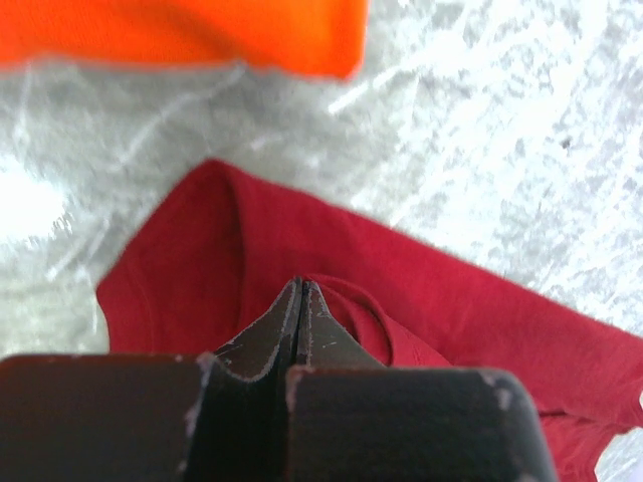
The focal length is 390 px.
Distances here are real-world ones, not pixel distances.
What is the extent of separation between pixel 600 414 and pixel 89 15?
24.03 inches

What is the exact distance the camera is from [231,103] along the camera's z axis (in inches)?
6.96

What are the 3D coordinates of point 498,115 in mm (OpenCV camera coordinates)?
(113, -81, 248)

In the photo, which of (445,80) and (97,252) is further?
(445,80)

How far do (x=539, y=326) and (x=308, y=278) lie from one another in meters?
0.25

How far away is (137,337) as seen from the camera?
0.20 m

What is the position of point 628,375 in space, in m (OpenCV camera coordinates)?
(0.380, 0.162, 0.479)

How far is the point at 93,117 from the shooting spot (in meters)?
0.16

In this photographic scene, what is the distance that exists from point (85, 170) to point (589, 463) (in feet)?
2.23

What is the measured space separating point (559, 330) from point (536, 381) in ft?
0.18

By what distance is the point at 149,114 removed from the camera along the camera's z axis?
0.539 ft

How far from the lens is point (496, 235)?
28.9cm

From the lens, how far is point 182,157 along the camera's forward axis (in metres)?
0.18

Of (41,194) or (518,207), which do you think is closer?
(41,194)

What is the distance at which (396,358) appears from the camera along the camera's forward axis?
0.24 metres

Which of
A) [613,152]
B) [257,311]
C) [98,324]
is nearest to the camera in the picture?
[98,324]

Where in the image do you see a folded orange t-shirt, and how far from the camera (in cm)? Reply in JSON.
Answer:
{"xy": [202, 30], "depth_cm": 8.0}

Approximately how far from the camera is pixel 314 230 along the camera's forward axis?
0.22m
